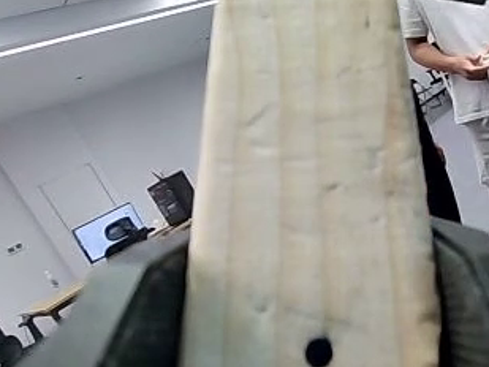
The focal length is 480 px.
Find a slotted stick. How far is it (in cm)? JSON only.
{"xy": [312, 291], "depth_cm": 7.3}
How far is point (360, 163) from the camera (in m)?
0.079
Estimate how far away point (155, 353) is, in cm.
6.5
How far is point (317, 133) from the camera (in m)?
0.081
